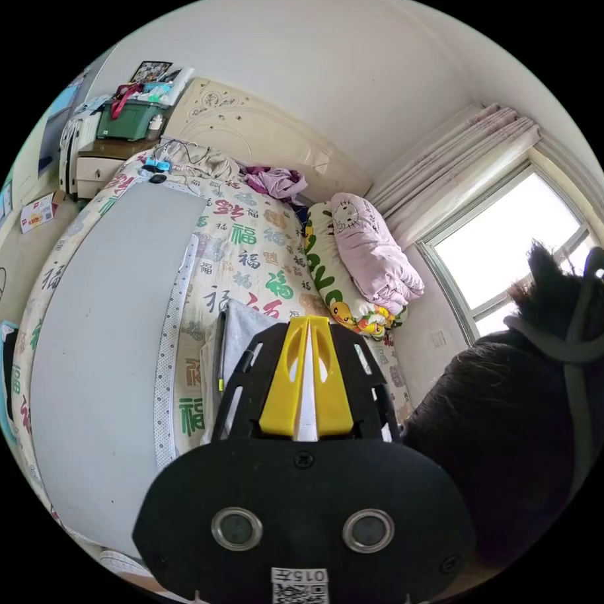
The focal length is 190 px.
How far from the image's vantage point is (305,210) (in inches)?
61.32

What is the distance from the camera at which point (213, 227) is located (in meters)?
0.909

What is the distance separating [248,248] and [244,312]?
52.8 cm

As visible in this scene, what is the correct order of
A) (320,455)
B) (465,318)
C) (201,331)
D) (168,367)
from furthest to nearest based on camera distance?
(465,318)
(201,331)
(168,367)
(320,455)

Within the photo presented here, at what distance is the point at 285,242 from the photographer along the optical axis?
1.232m

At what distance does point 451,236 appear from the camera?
1.278m

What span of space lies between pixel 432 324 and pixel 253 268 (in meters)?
1.359

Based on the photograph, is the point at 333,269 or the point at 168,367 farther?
the point at 333,269

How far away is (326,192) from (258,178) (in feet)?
2.544

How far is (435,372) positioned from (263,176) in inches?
83.97

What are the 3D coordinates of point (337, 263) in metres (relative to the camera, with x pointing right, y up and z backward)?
(0.229, 0.253, -1.177)

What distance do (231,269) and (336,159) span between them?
1.626m

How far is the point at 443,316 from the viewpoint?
116.1cm

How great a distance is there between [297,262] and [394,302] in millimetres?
690

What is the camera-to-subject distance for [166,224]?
28.41 inches

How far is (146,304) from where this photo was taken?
522mm

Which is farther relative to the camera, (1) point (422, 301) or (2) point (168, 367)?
(1) point (422, 301)

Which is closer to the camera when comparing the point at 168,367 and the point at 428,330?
the point at 168,367

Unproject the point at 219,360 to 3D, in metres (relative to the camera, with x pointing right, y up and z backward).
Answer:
(-0.253, -0.174, -0.511)

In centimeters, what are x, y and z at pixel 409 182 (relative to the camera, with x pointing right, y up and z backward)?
(94.1, 108.1, -128.7)

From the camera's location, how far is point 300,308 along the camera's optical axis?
101.8 cm

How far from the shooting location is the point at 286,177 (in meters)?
1.442

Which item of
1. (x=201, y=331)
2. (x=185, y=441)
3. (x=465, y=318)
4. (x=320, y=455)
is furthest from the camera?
(x=465, y=318)
